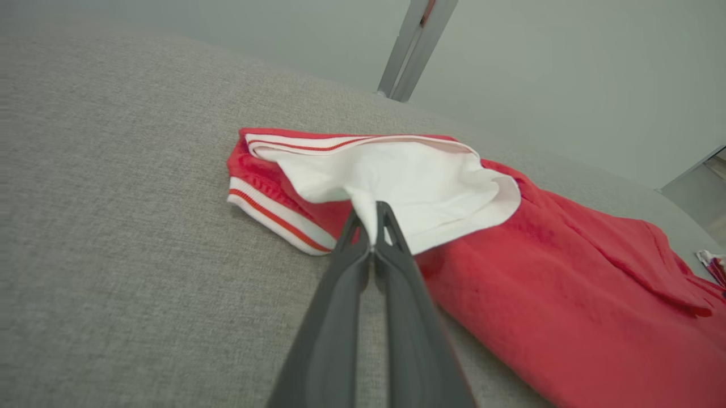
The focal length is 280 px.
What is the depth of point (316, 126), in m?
0.223
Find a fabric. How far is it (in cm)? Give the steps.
Pixel: (452, 199)
Endpoints: (230, 189), (520, 201)
Span in the image = √((520 − 230)² + (201 − 189)²) = 290 px
Real span ≈ 15.6 cm
Distance = focal length × real span / span in the image = 280 × 15.6 / 290 = 15.1 cm
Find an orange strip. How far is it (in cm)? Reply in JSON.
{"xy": [235, 191], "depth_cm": 14.4}
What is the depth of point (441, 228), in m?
0.133
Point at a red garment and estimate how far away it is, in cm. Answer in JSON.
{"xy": [565, 284], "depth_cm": 16.5}
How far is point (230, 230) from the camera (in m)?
0.140
